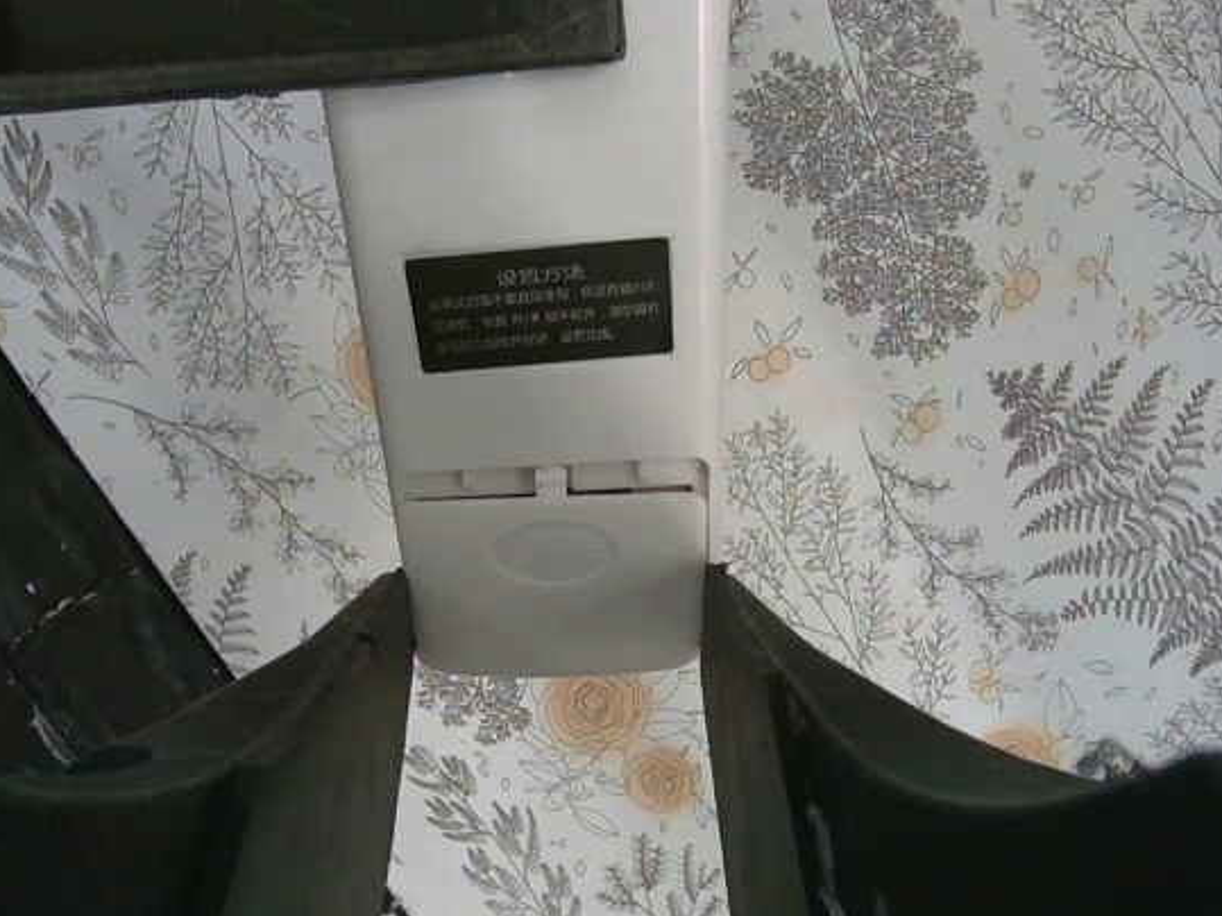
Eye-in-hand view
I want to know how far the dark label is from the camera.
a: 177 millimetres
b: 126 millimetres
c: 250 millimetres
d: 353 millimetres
b
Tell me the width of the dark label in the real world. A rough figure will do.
16 millimetres
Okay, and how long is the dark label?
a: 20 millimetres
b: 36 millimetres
b
